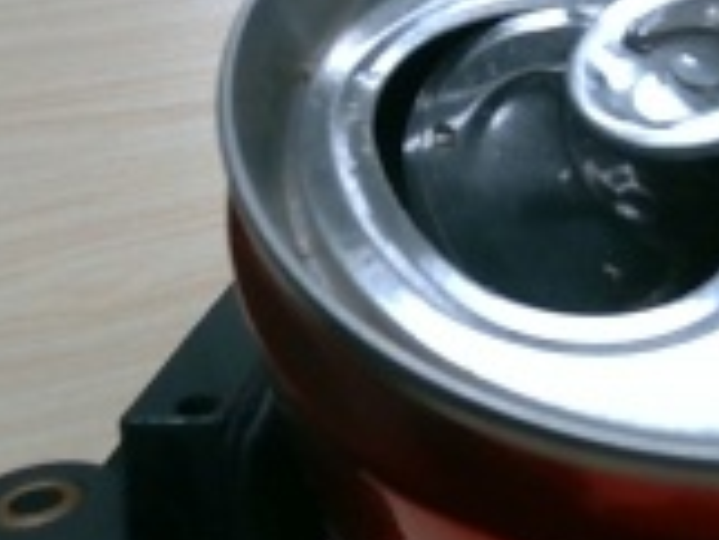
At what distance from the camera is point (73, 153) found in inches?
11.62

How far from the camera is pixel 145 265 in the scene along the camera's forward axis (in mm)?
263

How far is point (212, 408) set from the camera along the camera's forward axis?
0.079 meters

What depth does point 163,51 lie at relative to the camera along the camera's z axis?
323 mm

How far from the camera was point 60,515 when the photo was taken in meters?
0.072

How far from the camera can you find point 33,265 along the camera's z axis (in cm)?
26.8

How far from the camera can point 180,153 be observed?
0.952 feet

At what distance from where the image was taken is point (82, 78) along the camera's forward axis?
318 mm

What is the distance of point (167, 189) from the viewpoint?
281mm
